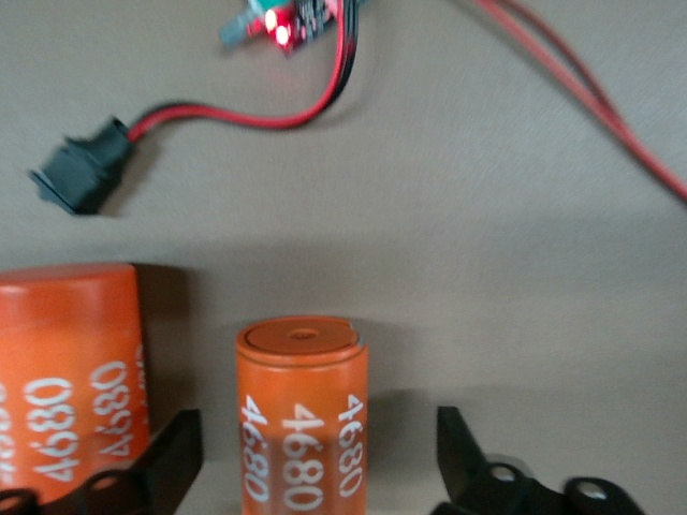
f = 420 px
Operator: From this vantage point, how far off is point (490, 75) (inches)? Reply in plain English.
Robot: Point (490, 75) sits about 5.8 inches away.
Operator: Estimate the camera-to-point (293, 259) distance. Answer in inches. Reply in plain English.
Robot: Roughly 6.3 inches from the viewpoint.
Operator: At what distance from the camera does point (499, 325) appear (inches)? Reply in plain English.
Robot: Point (499, 325) sits about 6.3 inches away.
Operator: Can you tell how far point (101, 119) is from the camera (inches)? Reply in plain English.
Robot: Point (101, 119) sits about 6.1 inches away.
